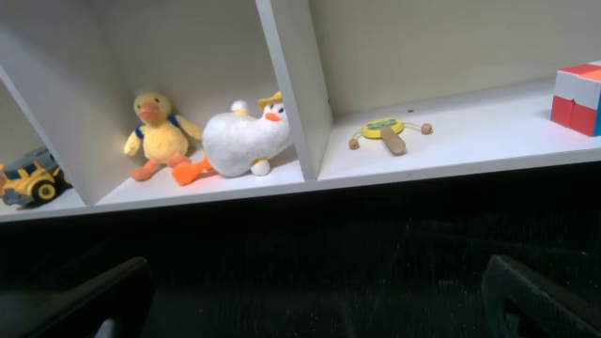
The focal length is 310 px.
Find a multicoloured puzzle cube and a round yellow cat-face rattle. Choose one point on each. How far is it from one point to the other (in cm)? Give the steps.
Multicoloured puzzle cube: pixel (577, 99), depth ≈ 27.8 cm
Round yellow cat-face rattle: pixel (385, 128), depth ≈ 37.4 cm
Offset in the image plane ≈ 14.8 cm
Depth offset = 37.4 − 27.8 = 9.6 cm
Distance = √(offset in the image plane² + depth offset²) = √(14.8² + 9.6²) = 17.6 cm
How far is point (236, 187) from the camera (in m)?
0.36
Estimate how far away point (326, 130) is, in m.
0.41
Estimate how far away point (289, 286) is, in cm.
32.3
